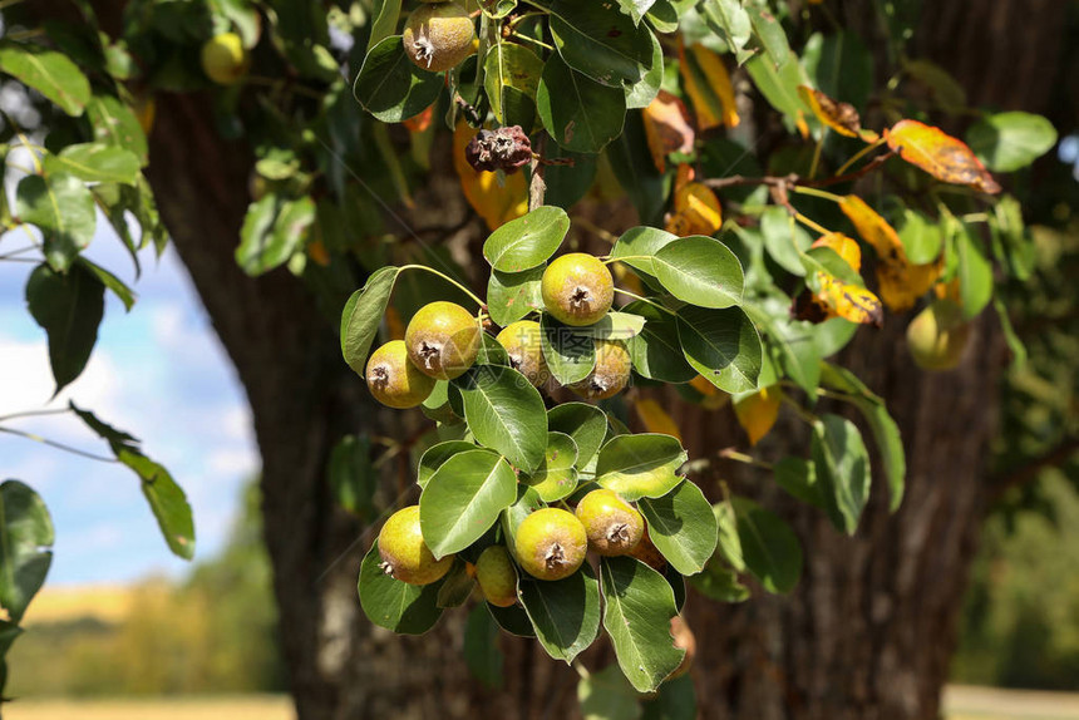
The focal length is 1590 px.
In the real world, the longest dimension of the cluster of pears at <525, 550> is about 9.1 centimeters.
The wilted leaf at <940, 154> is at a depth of 74.6 centimeters.
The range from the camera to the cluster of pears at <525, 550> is 52.7 centimeters.
